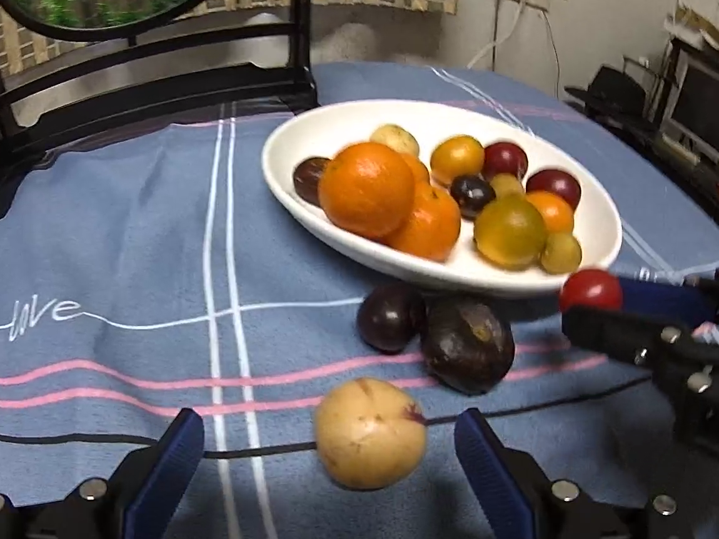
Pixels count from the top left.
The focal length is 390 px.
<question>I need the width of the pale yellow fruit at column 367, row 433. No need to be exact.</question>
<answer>about 37 millimeters</answer>
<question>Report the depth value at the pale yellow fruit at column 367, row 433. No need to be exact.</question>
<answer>about 119 millimeters</answer>
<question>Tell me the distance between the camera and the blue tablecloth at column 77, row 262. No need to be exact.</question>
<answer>about 207 millimeters</answer>
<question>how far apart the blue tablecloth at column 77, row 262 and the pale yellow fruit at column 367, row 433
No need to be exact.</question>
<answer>about 206 millimeters</answer>
